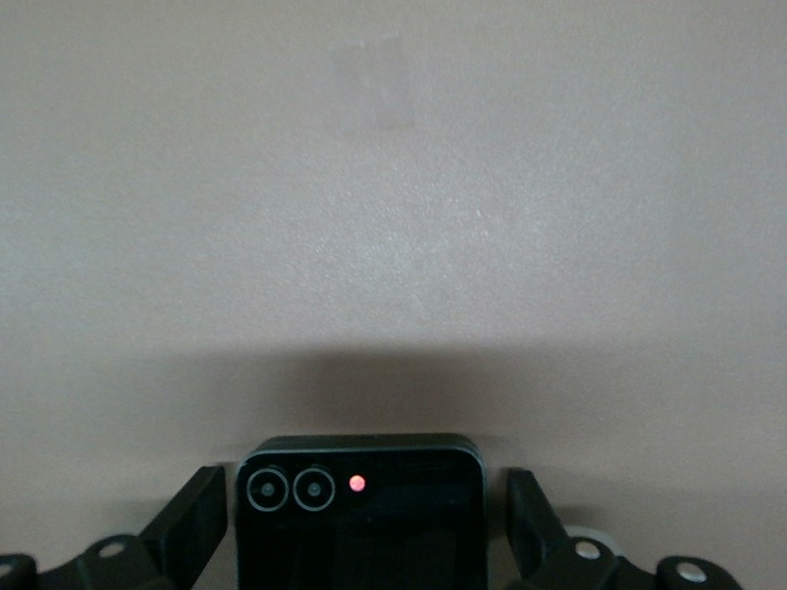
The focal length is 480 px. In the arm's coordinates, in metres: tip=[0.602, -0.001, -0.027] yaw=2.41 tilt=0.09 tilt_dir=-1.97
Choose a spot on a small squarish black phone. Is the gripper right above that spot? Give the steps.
Small squarish black phone: at (363, 515)
Where the gripper would land: (367, 480)
Offset right in the image ≈ 0.001 m
Offset up in the image ≈ 0.001 m
Image right, in the arm's axes = (cos(yaw), sin(yaw)) = (cos(2.41), sin(2.41)) = (-0.744, 0.668)
Image up, in the arm's axes = (-sin(yaw), cos(yaw)) = (-0.668, -0.744)
Move = offset right · image right + offset up · image up = 0.001 · (-0.744, 0.668) + 0.001 · (-0.668, -0.744) = (-0.001, 0.000) m
New position = tip + move = (0.602, -0.001) + (-0.001, 0.000) = (0.601, -0.001) m
Length of the move = √((-0.001)² + 0.000²) = 0.001 m
Lined up (within 0.02 m)? 0.001 < 0.02, so yes
